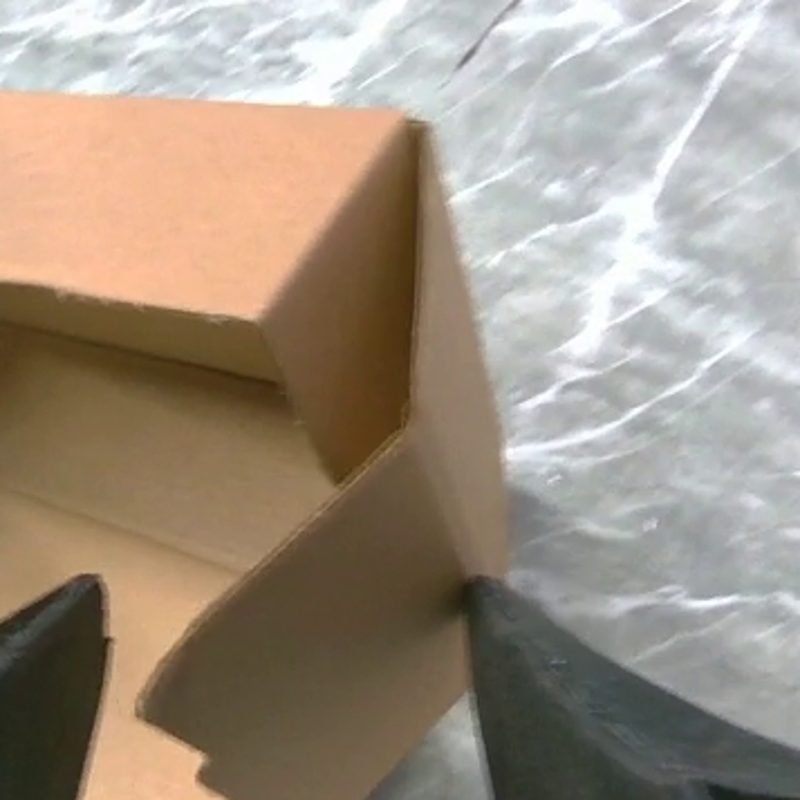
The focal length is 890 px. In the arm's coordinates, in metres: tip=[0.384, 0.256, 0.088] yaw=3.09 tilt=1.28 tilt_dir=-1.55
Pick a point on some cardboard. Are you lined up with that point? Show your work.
Cardboard: at (160, 337)
Where the gripper would land if it went straight down: (369, 679)
Gap right in the image ≈ -0.051 m
Gap up in the image ≈ 0.090 m
Image right, in the arm's axes = (cos(yaw), sin(yaw)) = (cos(3.09), sin(3.09)) = (-0.999, 0.052)
Image up, in the arm's axes = (-sin(yaw), cos(yaw)) = (-0.052, -0.999)
Move = gap right × image right + gap up × image up = -0.051 × (-0.999, 0.052) + 0.090 × (-0.052, -0.999) = (0.046, -0.093) m
New position = tip + move = (0.384, 0.256) + (0.046, -0.093) = (0.430, 0.163) m
Distance to move = √(0.046² + (-0.093)²) = 0.104 m
Lined up (within 0.02 m)? 0.104 ≥ 0.02, so no
